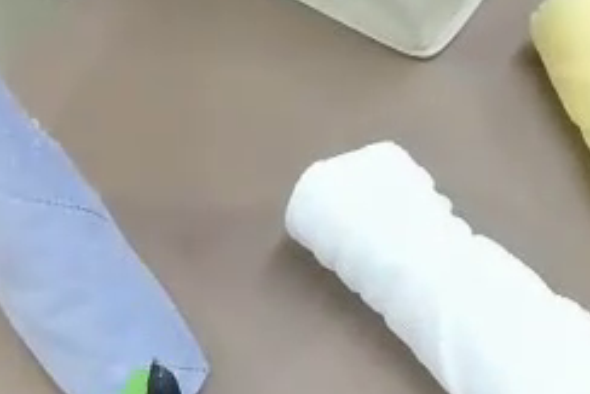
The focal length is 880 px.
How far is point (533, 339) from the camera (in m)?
0.460
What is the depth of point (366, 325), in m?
0.538
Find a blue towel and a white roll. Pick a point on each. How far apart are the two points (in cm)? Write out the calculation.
Blue towel: at (95, 315), depth ≈ 45.6 cm
White roll: at (518, 356), depth ≈ 45.7 cm
Difference in the image plane ≈ 23.1 cm
Depth difference = 45.7 − 45.6 = 0.1 cm
Distance = √(difference in the image plane² + depth difference²) = √(23.1² + 0.1²) = 23.1 cm
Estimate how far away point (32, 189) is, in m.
0.429
